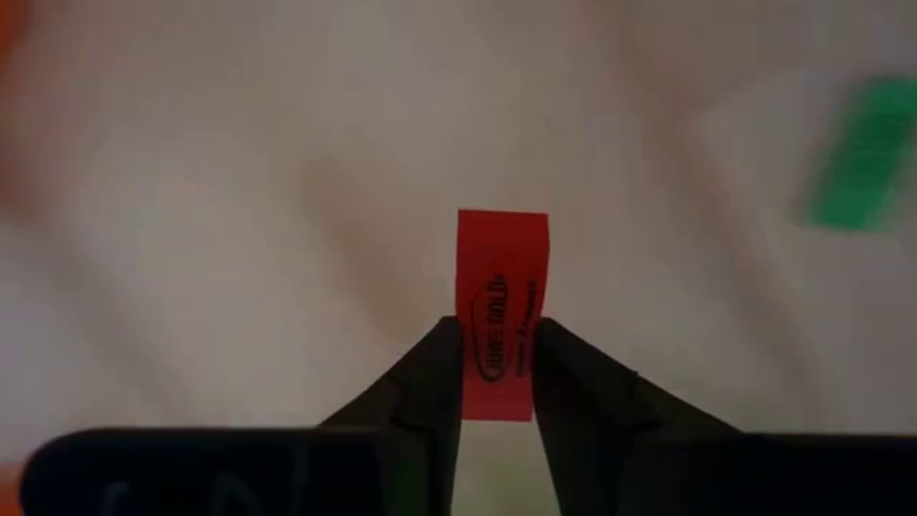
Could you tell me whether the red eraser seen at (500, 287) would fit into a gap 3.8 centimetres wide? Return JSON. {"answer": true}
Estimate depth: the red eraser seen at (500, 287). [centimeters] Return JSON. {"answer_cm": 9.5}
